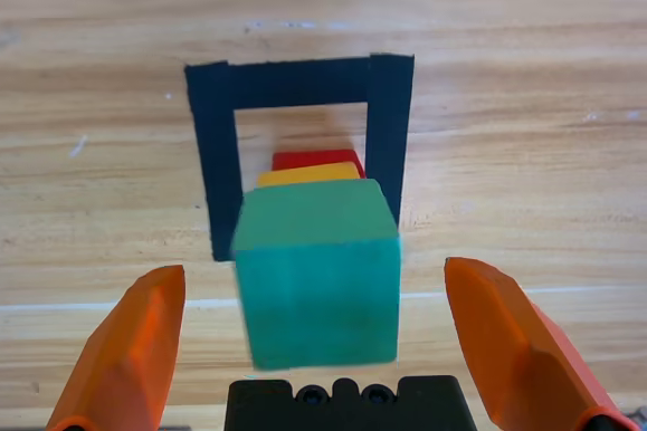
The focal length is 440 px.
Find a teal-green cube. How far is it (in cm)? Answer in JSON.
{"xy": [315, 245], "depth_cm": 10.9}
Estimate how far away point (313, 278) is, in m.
0.11
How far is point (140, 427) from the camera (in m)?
0.10
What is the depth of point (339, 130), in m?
0.21
